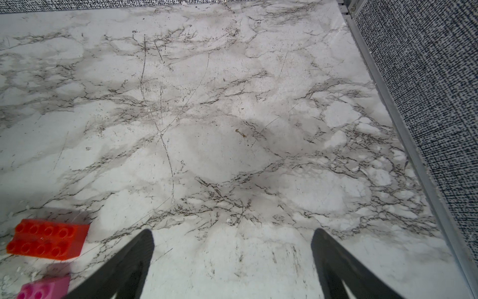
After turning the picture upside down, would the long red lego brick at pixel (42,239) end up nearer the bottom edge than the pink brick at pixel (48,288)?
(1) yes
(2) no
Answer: 1
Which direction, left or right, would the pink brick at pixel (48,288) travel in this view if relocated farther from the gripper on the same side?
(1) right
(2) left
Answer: 2
